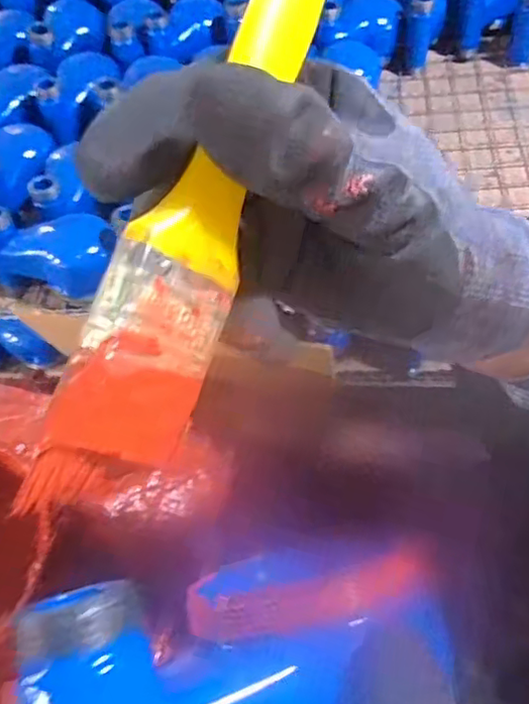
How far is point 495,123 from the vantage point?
785 millimetres

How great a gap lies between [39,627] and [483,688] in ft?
2.08

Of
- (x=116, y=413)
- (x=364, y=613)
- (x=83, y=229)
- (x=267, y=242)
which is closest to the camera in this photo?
(x=116, y=413)

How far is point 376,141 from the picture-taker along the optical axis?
17.2 centimetres

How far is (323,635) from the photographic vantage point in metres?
0.19

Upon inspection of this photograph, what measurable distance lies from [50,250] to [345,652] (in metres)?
0.58

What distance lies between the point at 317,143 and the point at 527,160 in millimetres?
690

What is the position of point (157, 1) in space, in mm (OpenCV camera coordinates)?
(-146, -483, 861)

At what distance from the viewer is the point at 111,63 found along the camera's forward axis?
808 millimetres

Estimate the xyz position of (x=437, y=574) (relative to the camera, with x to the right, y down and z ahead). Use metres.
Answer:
(0.202, 0.260, 0.717)

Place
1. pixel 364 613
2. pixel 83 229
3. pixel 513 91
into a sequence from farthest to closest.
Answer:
1. pixel 513 91
2. pixel 83 229
3. pixel 364 613

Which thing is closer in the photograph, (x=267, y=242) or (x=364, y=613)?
(x=267, y=242)

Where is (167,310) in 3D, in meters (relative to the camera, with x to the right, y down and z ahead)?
(-0.024, -0.010, 0.153)

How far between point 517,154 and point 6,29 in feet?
2.26

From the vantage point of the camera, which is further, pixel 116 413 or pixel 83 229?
pixel 83 229

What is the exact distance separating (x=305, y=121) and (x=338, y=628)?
148 mm

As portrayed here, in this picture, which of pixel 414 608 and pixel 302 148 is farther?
pixel 414 608

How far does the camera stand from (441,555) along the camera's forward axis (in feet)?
2.38

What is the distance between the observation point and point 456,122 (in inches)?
31.35

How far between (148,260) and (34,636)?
93mm

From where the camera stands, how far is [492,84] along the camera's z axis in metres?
0.82

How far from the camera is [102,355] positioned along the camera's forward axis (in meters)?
0.14

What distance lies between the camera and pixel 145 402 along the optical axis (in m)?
0.15
